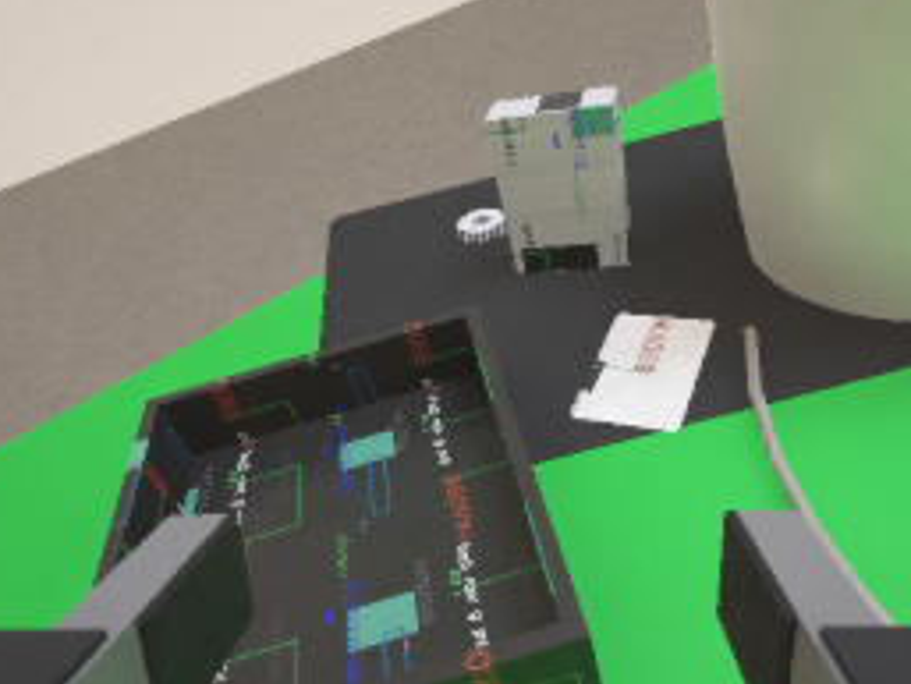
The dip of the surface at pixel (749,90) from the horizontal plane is 83 deg.
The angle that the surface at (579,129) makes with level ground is 89 deg.
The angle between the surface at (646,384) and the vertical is 90 deg.
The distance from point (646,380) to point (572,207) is 12.6 centimeters.
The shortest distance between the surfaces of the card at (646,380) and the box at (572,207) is 5.2 centimeters.
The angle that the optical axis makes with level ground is 34 deg.
